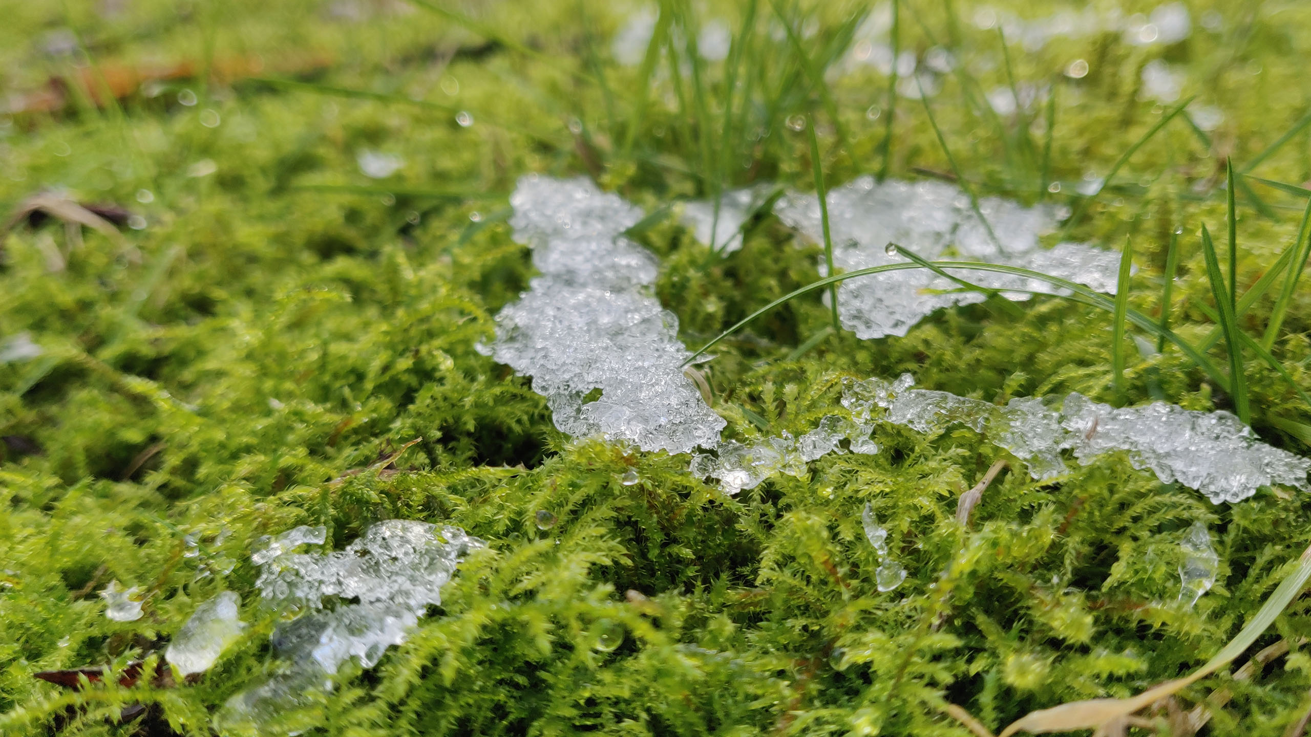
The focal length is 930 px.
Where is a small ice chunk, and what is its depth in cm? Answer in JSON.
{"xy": [1197, 564], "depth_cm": 12.7}
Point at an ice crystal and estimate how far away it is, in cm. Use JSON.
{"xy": [932, 238], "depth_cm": 18.6}
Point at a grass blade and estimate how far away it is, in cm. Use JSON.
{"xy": [825, 217], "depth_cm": 15.0}
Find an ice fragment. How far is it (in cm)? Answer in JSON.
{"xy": [598, 324], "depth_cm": 16.3}
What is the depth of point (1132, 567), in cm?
12.9
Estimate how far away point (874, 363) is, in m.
0.16
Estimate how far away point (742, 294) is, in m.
0.18
